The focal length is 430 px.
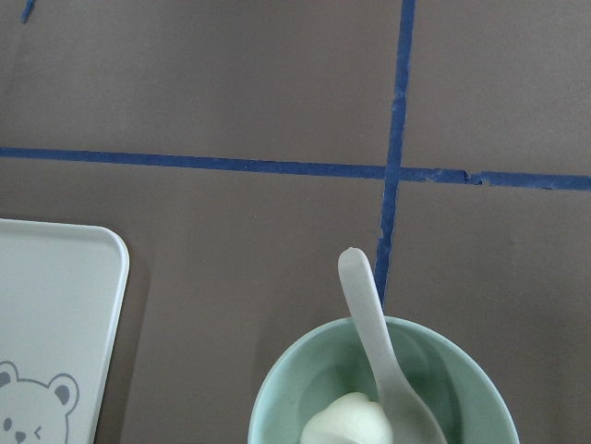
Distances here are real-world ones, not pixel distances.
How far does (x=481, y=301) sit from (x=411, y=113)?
0.457 ft

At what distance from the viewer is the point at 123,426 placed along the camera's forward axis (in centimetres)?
31.8

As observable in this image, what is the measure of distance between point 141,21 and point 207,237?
229 millimetres

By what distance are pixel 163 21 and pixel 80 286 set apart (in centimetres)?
25.1

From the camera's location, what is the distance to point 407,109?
31.2 cm

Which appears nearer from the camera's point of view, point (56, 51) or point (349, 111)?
point (349, 111)

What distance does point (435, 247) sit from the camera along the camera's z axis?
0.28 metres

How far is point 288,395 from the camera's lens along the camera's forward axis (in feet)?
0.83

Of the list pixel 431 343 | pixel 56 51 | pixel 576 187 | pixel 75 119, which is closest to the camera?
pixel 431 343

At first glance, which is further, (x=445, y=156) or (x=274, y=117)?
(x=274, y=117)

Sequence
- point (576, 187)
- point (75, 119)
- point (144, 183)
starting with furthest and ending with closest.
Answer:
point (75, 119) → point (144, 183) → point (576, 187)

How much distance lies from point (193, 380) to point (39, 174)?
24.6 centimetres

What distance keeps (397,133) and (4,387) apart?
1.229 ft

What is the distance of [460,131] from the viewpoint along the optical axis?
29.8 centimetres

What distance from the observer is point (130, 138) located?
378 millimetres

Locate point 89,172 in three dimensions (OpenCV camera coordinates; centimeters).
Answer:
(-18.6, -4.3, 38.2)

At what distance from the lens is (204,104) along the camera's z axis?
1.194 feet

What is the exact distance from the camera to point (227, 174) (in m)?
0.34

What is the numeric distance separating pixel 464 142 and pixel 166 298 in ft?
0.81

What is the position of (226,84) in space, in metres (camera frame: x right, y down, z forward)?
(-0.059, -0.115, 0.362)

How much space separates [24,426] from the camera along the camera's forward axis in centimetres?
33.5

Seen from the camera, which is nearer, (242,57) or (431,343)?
(431,343)

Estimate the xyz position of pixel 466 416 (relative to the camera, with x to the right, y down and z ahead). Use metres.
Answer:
(0.091, 0.105, 0.229)
